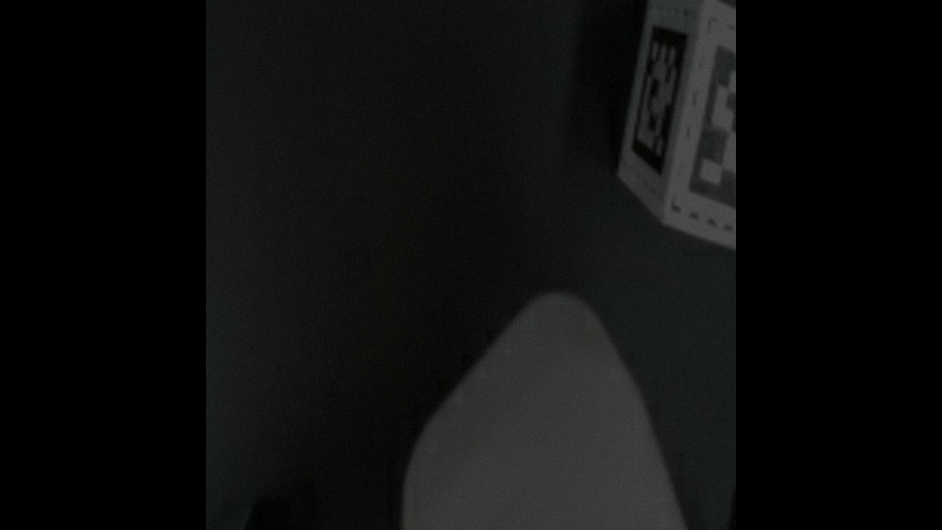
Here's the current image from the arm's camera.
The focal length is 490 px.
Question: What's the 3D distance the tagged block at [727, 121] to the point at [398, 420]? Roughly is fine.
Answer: 0.11 m.

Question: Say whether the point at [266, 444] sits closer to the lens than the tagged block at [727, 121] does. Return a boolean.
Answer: False

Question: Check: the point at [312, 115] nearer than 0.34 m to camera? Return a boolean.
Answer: True

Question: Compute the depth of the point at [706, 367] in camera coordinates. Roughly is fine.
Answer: 0.16 m.

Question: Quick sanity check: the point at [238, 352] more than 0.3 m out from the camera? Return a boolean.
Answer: False

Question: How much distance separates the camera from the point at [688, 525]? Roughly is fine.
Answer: 0.17 m.

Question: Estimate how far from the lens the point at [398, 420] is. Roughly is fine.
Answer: 0.16 m.

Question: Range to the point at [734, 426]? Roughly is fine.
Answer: 0.17 m.

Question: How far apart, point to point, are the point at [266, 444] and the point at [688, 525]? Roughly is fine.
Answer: 0.14 m.

